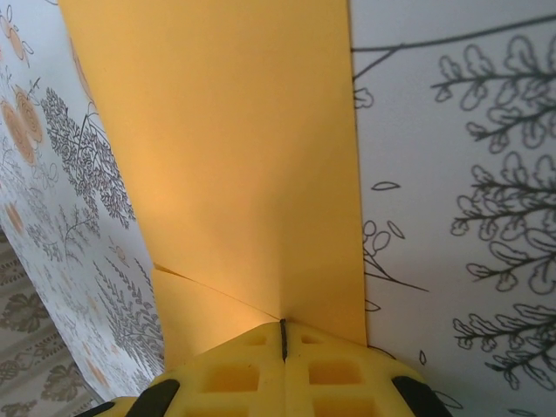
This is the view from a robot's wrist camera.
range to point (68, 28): 10.9 cm
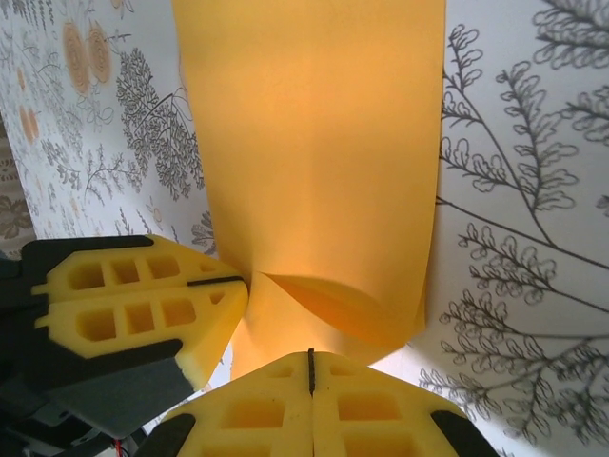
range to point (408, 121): 8.1 cm
